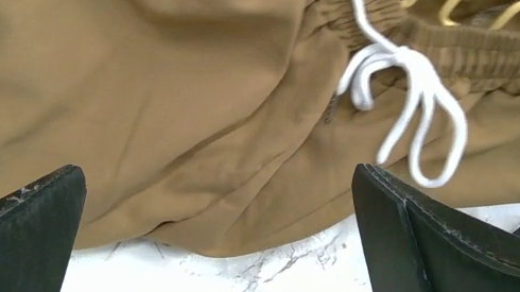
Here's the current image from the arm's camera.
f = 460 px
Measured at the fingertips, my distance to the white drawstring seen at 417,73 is 5.7 inches.
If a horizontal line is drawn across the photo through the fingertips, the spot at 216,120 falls above it.
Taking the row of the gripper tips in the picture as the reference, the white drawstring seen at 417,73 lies above it.
